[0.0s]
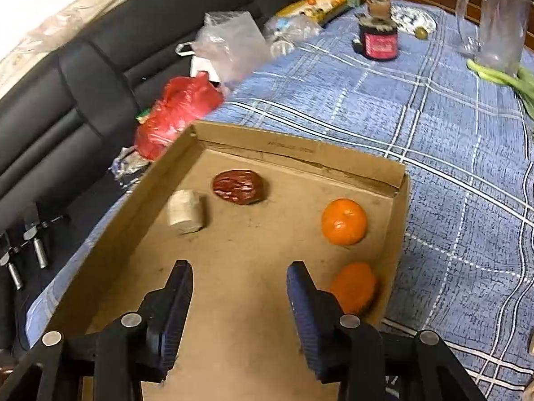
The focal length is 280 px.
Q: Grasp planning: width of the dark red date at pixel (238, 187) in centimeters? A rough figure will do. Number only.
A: 3
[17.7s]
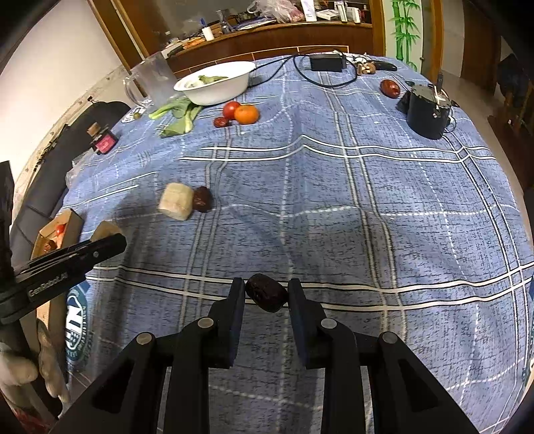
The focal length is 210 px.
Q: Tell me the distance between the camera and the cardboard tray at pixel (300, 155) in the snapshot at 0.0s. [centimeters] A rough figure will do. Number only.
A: 23
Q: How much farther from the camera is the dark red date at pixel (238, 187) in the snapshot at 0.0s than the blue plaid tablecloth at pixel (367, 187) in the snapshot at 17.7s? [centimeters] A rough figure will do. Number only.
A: 5
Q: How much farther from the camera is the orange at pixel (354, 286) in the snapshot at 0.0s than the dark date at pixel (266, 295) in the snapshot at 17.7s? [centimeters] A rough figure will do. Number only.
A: 4
